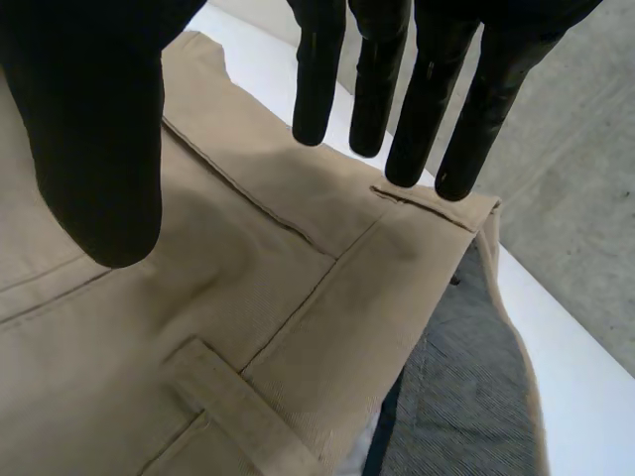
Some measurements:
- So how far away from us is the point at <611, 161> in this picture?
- 19.3in.
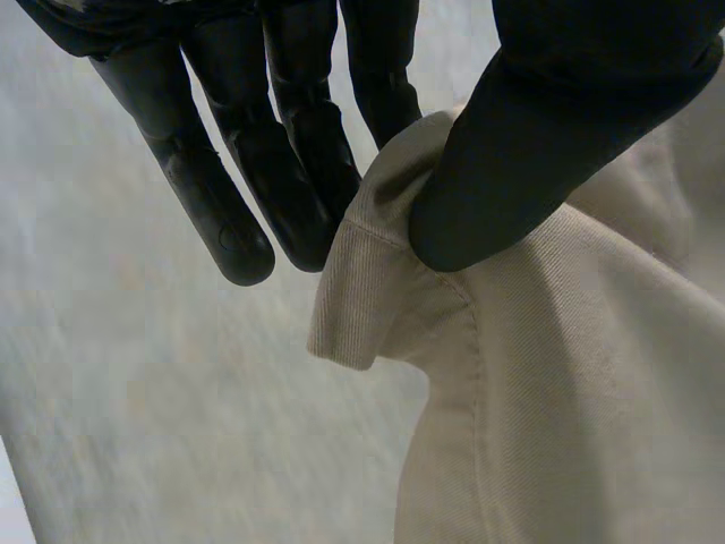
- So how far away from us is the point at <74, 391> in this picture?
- 24.7in.
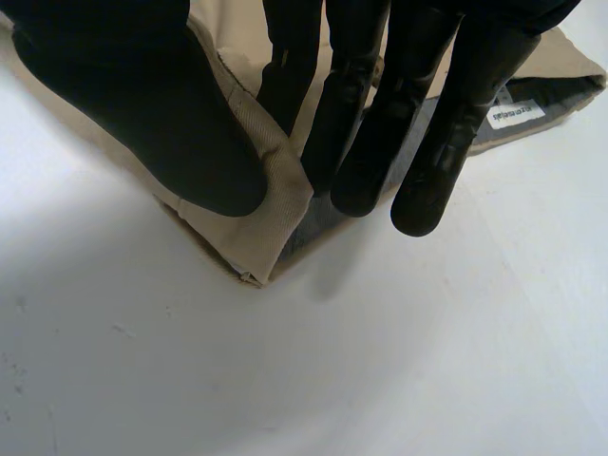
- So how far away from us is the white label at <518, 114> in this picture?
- 10.8in.
